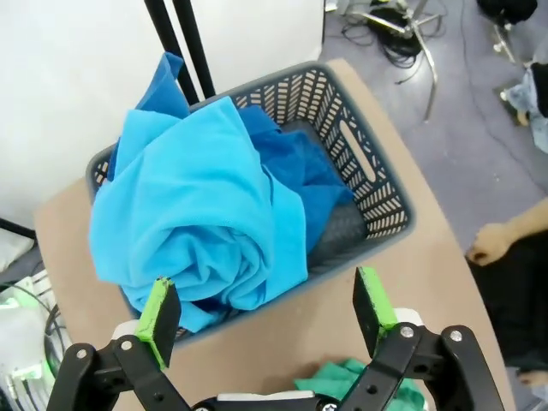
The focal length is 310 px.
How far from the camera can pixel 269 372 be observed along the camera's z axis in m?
0.380

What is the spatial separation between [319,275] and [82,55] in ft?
1.903

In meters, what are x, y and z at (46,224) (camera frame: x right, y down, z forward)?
(-0.371, 0.019, 0.413)

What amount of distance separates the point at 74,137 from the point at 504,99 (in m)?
2.178

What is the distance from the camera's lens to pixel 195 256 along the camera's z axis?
0.707 ft

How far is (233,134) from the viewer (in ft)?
0.809

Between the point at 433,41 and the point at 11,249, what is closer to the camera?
the point at 11,249

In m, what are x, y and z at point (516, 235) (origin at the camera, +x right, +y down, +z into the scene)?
(0.492, 0.045, 0.492)

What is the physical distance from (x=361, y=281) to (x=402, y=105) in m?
1.575

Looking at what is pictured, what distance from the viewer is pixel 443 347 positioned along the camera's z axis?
3.27 inches

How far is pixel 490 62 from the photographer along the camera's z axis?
60.83 inches

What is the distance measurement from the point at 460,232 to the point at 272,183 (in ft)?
4.383

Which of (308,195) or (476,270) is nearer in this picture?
(308,195)

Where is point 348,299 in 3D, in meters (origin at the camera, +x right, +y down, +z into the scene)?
(0.100, 0.116, 0.402)

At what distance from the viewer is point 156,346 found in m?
0.098

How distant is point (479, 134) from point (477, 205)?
0.416 meters

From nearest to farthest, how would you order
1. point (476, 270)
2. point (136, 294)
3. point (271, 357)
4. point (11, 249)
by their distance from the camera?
point (136, 294), point (271, 357), point (476, 270), point (11, 249)

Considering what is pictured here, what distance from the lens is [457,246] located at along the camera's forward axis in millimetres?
417

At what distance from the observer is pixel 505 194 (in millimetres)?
1358

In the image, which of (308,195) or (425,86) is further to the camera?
(425,86)

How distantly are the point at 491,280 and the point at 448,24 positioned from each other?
6.271 ft

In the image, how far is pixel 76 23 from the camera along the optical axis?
1.323 feet

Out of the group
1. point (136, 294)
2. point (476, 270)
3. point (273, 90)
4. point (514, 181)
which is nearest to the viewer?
point (136, 294)
